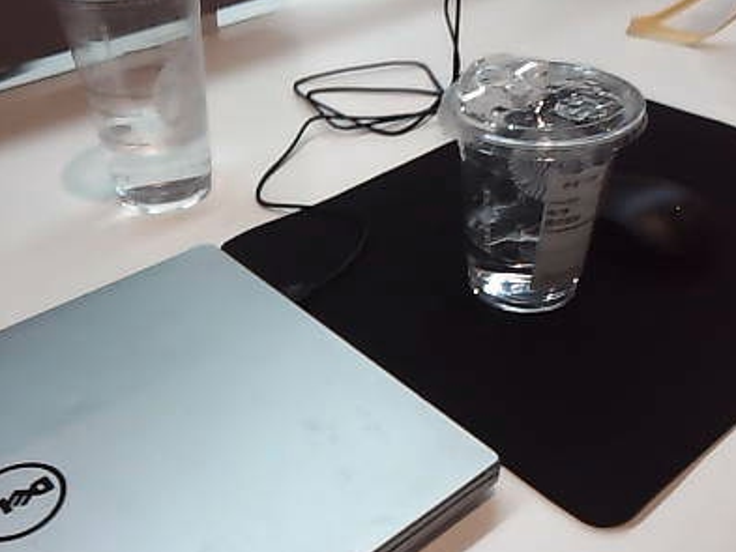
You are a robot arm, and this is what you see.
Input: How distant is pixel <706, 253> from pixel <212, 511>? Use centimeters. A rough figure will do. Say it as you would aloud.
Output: thirty-two centimetres
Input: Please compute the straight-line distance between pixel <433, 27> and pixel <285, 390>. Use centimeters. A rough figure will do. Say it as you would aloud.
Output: fifty-four centimetres
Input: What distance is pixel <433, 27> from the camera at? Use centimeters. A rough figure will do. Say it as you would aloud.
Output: eighty-three centimetres
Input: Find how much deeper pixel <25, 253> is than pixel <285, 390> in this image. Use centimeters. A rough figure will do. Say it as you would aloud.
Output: fourteen centimetres
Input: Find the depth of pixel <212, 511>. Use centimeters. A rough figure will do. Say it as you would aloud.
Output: thirty-three centimetres
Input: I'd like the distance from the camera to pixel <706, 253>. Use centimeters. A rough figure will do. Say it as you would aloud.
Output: forty-nine centimetres
